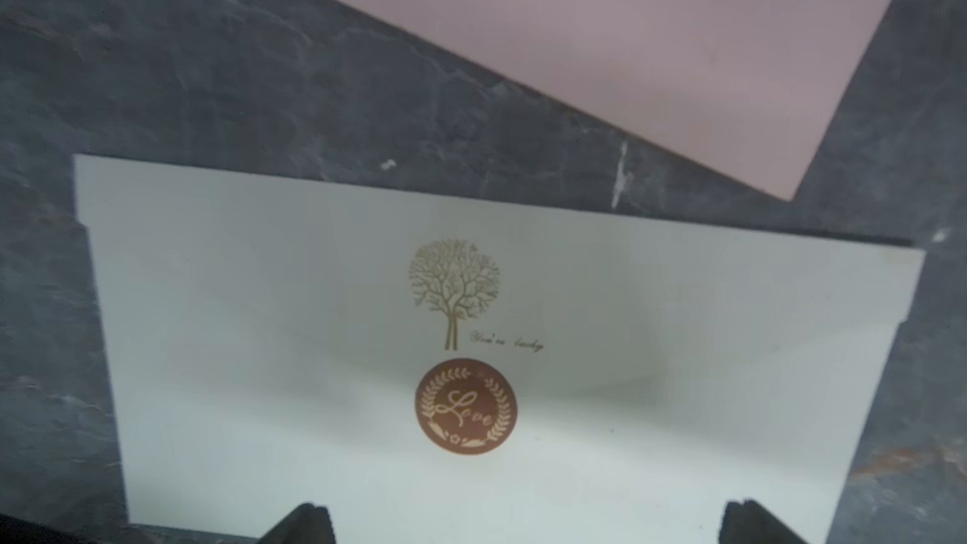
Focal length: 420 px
<question>The paper at <321, 318>: how far above or below the gripper axis, as the wrist camera sees it?
[a] down 0.9 inches
[b] up 0.9 inches</question>
<answer>b</answer>
<question>Camera-to-paper at <321, 318> range?
[a] 2.7 inches
[b] 1.6 inches
[c] 0.9 inches
[d] 4.8 inches</question>
<answer>d</answer>
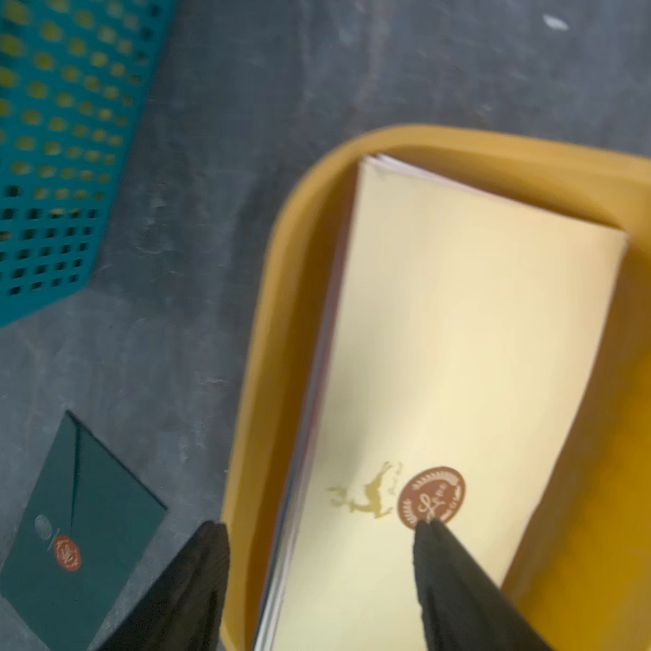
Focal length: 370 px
<question>The red round seal at <67, 552>: how far above or below the gripper axis, as the wrist camera sees it?
[a] up 8.2 inches
[b] down 8.2 inches</question>
<answer>b</answer>
<question>Camera-to-round brown seal at <433, 493> range?
[a] 5.2 inches
[b] 11.1 inches
[c] 2.5 inches
[d] 23.5 inches</question>
<answer>a</answer>
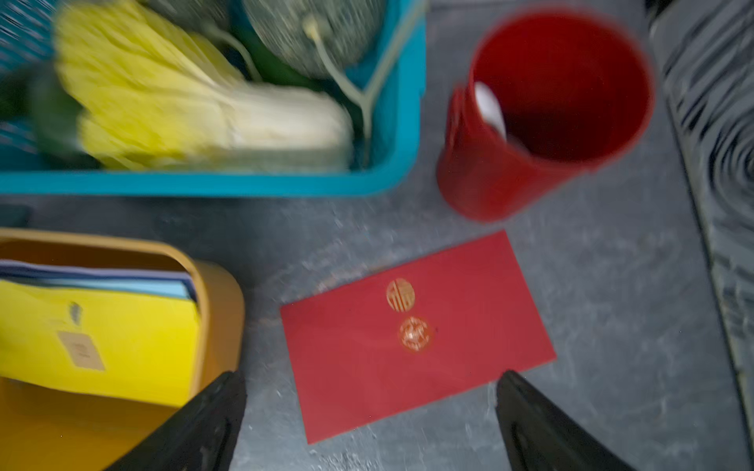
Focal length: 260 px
<question>The red metal cup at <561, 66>: how far above or below the gripper axis, as the wrist camera sees it?
[a] up 4.1 inches
[b] down 4.1 inches</question>
<answer>a</answer>
<question>Camera-to-red paper envelope at <401, 339> range?
[a] 4.8 inches
[b] 17.9 inches
[c] 2.5 inches
[d] 9.3 inches</question>
<answer>d</answer>
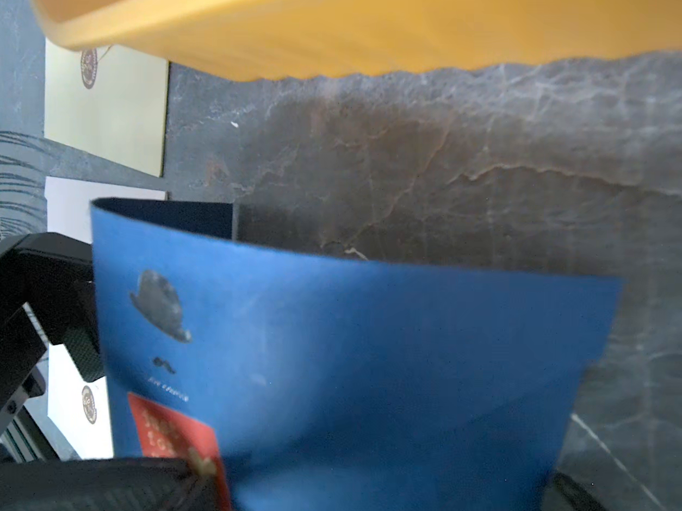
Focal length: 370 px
<question>The red square sticker: how far above or below the gripper axis, as the wrist camera sees it?</question>
<answer>up 0.5 inches</answer>
<question>Camera-to-red square sticker range?
[a] 5.8 inches
[b] 3.7 inches</question>
<answer>b</answer>
